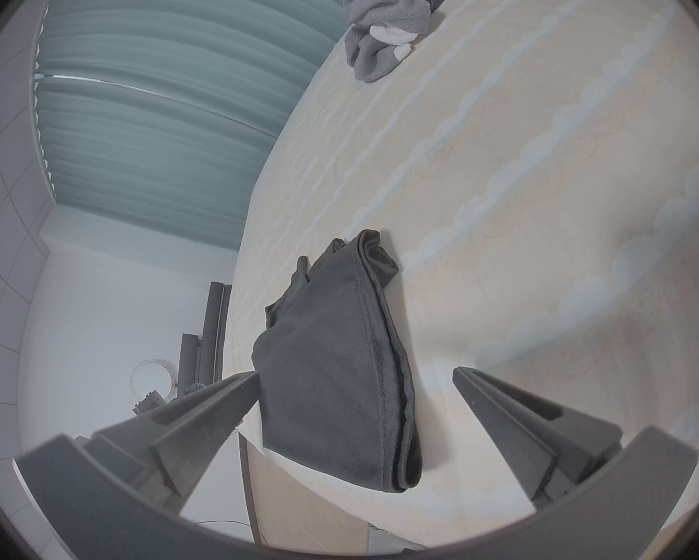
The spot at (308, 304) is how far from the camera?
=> 217 mm
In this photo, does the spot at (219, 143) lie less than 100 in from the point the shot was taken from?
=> yep
